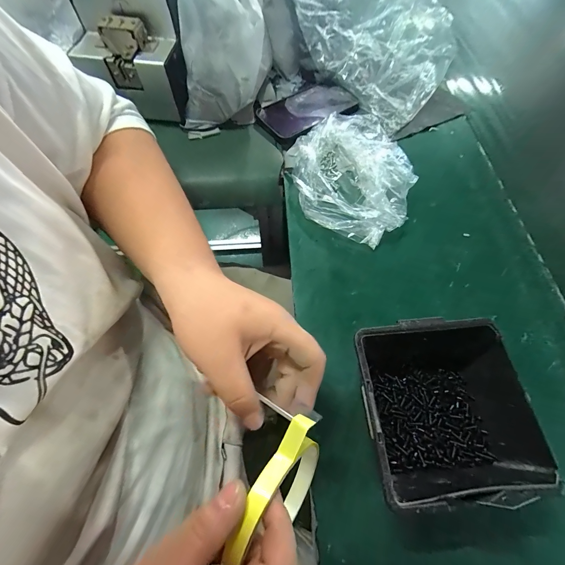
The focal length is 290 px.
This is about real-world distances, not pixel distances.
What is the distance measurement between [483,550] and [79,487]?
0.29m

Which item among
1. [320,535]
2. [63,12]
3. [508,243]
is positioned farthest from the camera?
[63,12]

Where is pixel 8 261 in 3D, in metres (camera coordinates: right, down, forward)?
(-0.159, -0.012, 0.170)

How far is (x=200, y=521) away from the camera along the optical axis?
155mm

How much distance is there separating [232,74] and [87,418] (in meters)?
0.42

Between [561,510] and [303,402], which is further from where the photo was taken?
[561,510]

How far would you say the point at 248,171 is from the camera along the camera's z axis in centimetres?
39.8

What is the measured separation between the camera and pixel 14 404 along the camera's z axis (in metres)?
0.17

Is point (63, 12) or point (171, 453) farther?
point (63, 12)

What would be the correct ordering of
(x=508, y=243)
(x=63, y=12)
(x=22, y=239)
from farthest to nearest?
(x=63, y=12) → (x=508, y=243) → (x=22, y=239)

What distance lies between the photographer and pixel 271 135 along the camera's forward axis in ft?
1.33

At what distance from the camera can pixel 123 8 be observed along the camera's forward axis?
0.36 m

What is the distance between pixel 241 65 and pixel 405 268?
1.111ft

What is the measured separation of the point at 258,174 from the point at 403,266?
221 millimetres

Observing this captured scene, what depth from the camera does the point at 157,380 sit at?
0.27m

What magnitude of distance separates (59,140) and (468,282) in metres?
0.40

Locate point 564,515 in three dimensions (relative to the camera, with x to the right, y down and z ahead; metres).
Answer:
(0.222, 0.183, 0.231)

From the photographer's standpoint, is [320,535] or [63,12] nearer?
[320,535]

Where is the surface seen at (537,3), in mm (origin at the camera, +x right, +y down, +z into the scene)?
(909, -994, 1045)

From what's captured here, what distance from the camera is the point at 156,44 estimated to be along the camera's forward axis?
14.95 inches

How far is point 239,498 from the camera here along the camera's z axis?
0.16m

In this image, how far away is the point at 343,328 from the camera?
0.30 m

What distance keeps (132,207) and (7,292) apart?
116mm
